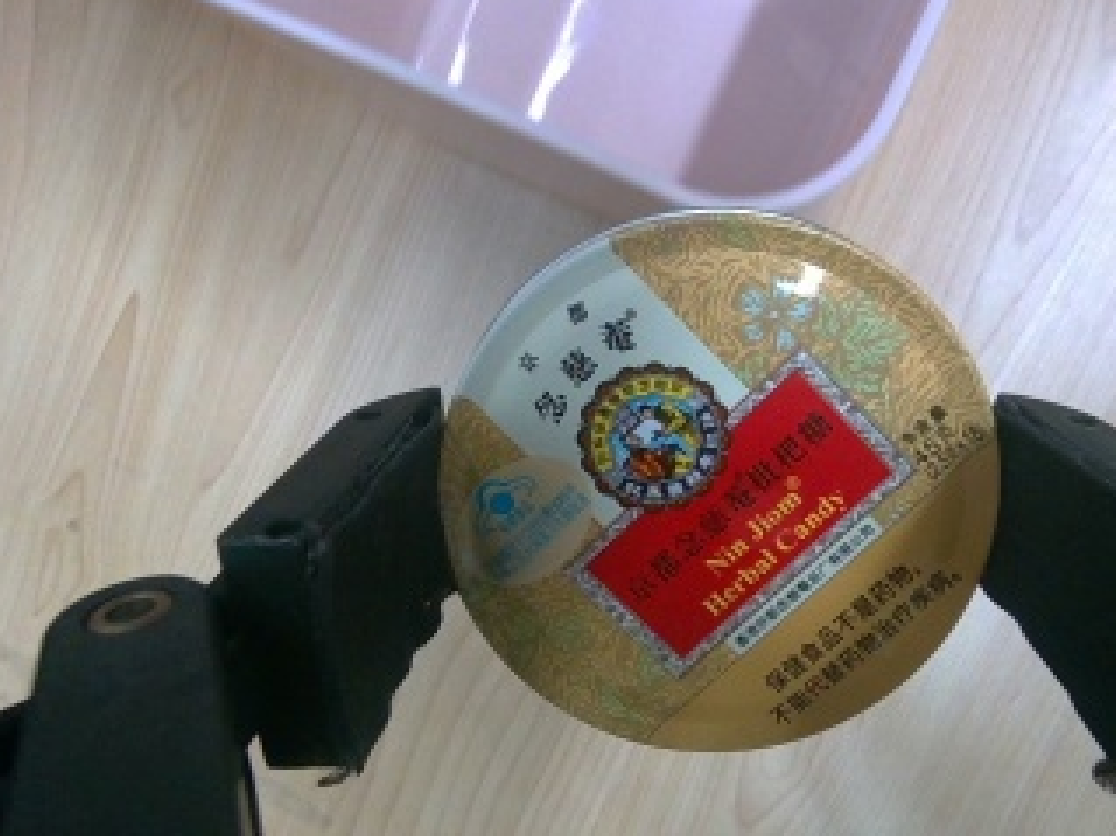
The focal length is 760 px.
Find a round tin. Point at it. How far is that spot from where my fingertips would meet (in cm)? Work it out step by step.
Where the fingertips would meet: pixel (708, 467), depth: about 11.4 cm
Round tin: pixel (718, 487), depth: about 8.6 cm
Forward = object depth - fingertip depth = 8.6 - 11.4 = -2.8 cm
Right of the fingertips: about -0.1 cm
Down from the fingertips: about 0.1 cm
Straight-line distance = sqrt(forward^2 + right^2 + down^2) = sqrt((-2.8)^2 + (-0.1)^2 + 0.1^2) = 2.8 cm
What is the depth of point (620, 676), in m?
0.092
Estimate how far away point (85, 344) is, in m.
0.284
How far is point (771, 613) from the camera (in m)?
0.090
